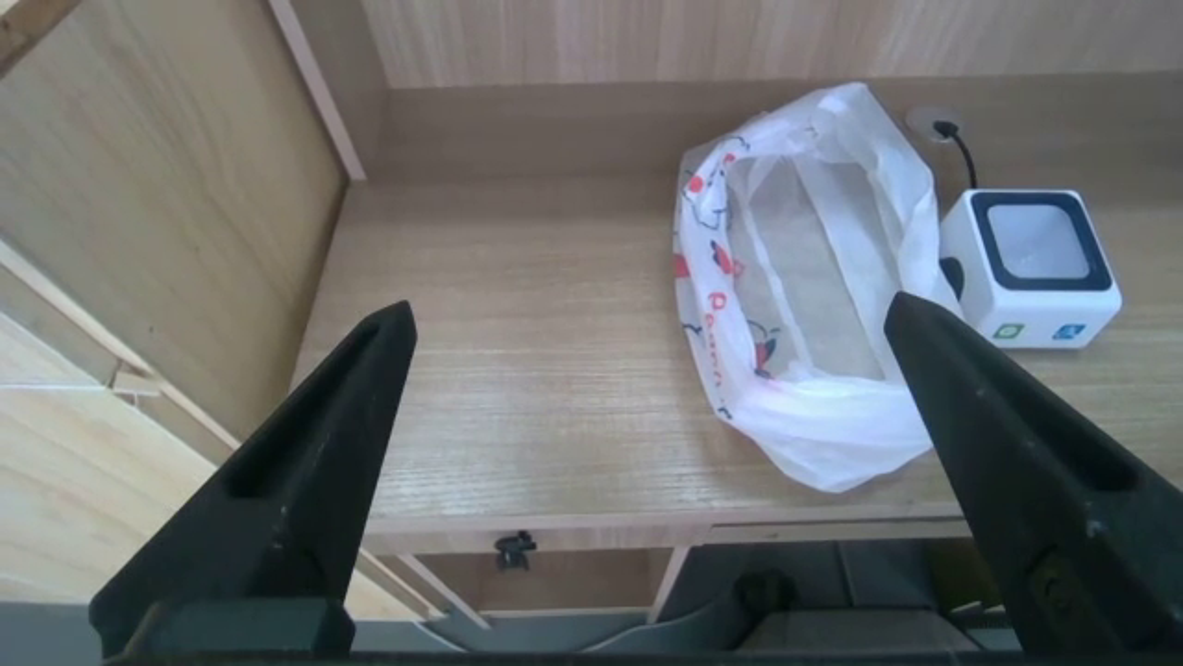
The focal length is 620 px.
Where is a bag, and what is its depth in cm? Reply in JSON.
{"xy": [806, 237], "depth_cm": 54.1}
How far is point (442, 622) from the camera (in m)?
1.036
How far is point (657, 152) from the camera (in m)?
0.611
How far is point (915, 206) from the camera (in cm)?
50.6
